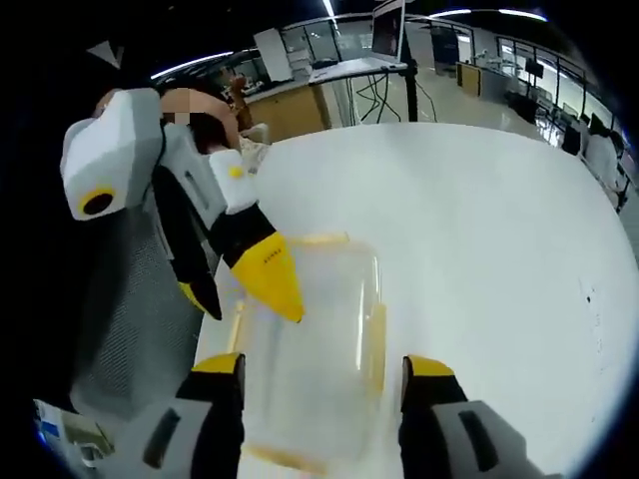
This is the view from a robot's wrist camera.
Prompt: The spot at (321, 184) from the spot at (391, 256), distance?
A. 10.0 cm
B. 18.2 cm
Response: B

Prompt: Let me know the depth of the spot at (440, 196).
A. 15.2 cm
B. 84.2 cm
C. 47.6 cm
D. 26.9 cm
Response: D

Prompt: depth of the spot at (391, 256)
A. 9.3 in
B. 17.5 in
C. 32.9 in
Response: A

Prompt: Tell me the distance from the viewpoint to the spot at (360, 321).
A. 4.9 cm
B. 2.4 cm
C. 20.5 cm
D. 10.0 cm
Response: C

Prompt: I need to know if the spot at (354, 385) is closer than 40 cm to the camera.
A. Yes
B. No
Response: A

